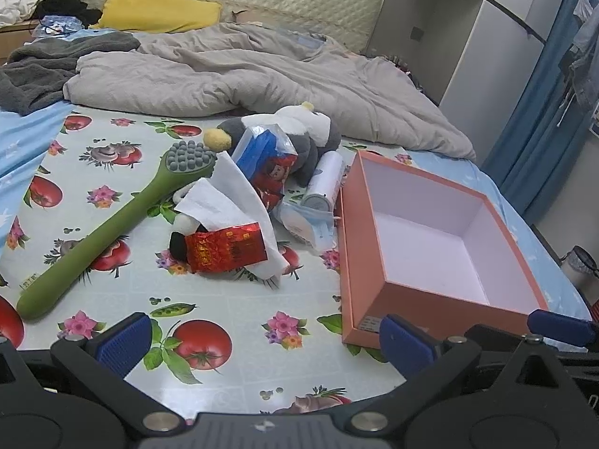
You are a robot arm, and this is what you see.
**More than 10 cm wide: is that true of the red foil tissue pack? Format: JSON**
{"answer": false}

**Depth reading at the grey duvet, in centimetres? Format: JSON**
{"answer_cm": 88.9}

**how far away is the grey duvet seen at (221, 67) from the fruit-print plastic sheet seen at (237, 344)
Use centimetres. Format: JSON**
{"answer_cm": 76.7}

**I'd like the distance from the camera to the fruit-print plastic sheet seen at (237, 344). Use centimetres. Format: JSON**
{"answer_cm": 40.5}

**How long is the red foil tissue pack please, in centimetres? Format: JSON**
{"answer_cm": 10.3}

